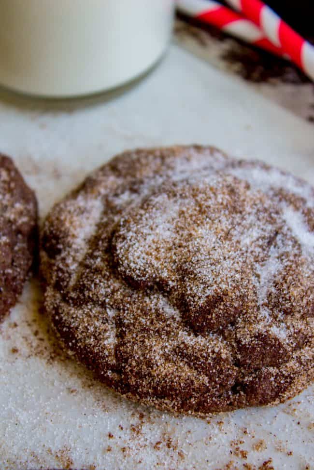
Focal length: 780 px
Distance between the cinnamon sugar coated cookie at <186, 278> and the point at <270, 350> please approx. 27 millimeters
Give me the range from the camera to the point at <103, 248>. approx. 205 millimeters
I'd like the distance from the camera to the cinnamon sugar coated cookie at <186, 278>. approx. 196 millimeters
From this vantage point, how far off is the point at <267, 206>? approx. 208 millimeters
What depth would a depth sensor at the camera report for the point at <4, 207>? approx. 216 millimeters
